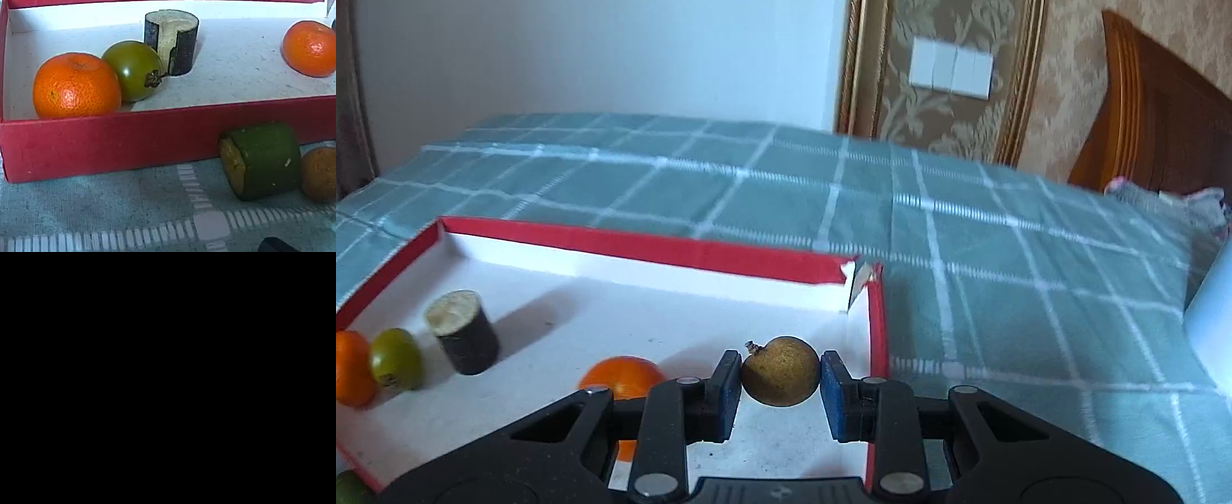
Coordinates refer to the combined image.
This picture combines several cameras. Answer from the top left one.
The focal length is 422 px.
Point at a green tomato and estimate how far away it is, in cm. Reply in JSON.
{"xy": [135, 69], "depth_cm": 22.0}
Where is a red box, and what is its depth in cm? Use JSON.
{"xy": [130, 143], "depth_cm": 18.2}
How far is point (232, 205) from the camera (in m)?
0.17
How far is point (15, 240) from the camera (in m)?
0.16
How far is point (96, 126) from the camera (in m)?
0.17
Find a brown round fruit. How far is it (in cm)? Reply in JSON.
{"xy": [327, 174], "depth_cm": 16.8}
